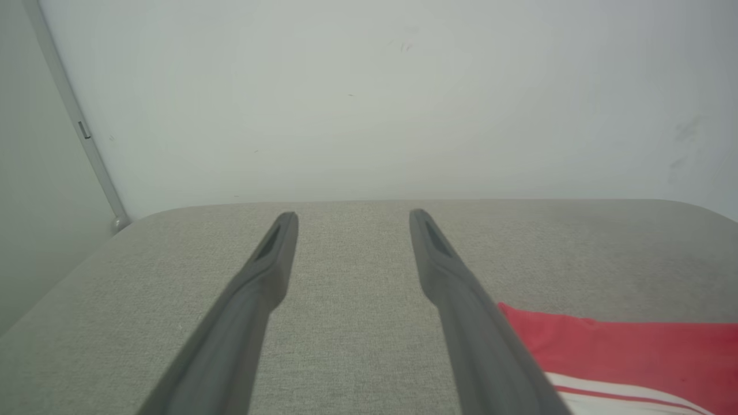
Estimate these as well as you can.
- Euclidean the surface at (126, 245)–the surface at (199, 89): 0.329 metres
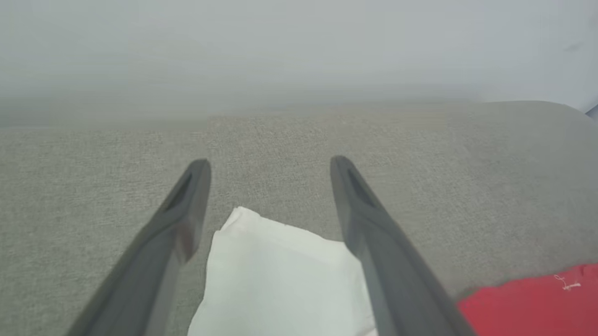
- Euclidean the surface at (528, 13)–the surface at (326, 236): 0.511 metres
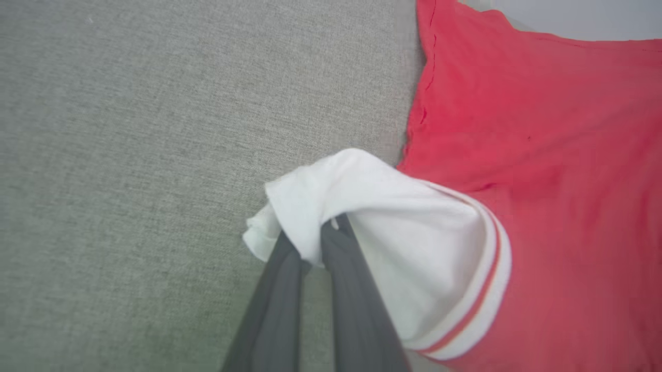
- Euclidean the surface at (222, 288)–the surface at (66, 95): 0.130 metres
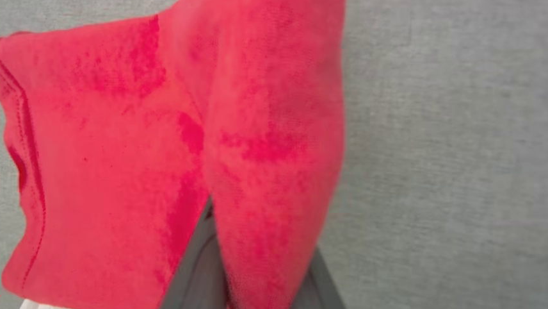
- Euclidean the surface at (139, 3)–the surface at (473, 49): 0.188 metres
